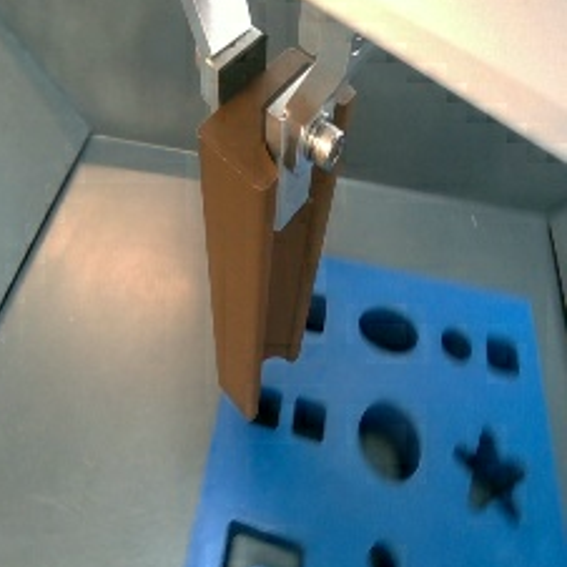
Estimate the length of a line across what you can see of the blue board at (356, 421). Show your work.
True size ≈ 23.1 cm
Edge pixels: (217, 421), (545, 421)
Apparent size = 545 - 217 = 328 px
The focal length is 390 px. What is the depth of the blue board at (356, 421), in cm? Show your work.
Depth = focal length * true size / apparent size = 390 * 23.1 / 328 = 27.5 cm
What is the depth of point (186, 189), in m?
0.46
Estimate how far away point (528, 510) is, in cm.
24.9
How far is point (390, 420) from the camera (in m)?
0.30
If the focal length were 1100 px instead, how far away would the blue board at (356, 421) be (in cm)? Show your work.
Depth = focal length * true size / apparent size = 1100 * 23.1 / 328 = 77.5 cm
